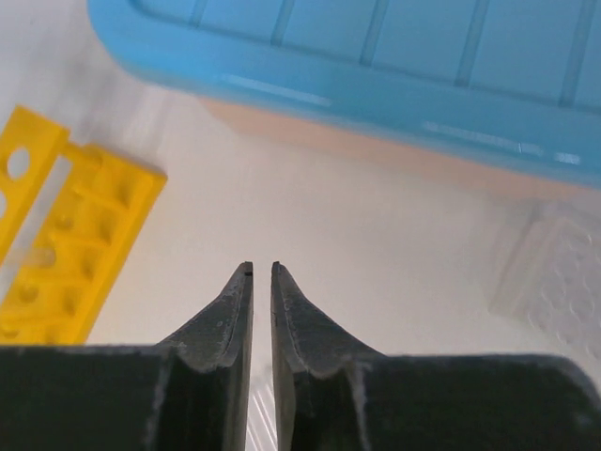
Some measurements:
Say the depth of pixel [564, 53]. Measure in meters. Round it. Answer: 0.17
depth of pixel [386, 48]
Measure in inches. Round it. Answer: 7
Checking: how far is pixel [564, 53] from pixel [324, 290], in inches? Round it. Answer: 8
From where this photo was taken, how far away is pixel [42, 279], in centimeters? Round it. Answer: 31
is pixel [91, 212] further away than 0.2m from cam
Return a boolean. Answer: true
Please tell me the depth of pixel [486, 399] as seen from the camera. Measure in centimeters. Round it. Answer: 3
